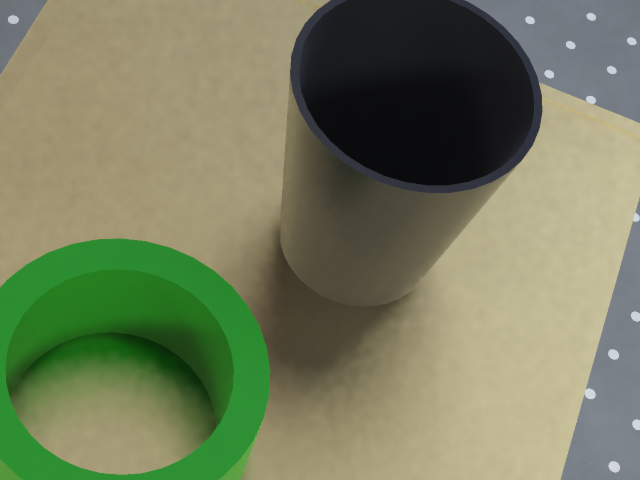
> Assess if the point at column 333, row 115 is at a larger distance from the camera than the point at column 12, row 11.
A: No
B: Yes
A
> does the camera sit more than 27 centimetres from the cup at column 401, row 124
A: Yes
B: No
A
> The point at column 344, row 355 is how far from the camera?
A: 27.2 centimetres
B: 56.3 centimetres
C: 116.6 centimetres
B
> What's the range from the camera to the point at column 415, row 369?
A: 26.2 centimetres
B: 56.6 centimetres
B
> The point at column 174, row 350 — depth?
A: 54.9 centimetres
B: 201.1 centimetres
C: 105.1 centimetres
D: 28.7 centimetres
A
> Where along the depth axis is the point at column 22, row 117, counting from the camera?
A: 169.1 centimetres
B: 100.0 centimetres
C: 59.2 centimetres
C
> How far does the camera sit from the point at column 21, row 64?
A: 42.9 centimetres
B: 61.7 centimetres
B
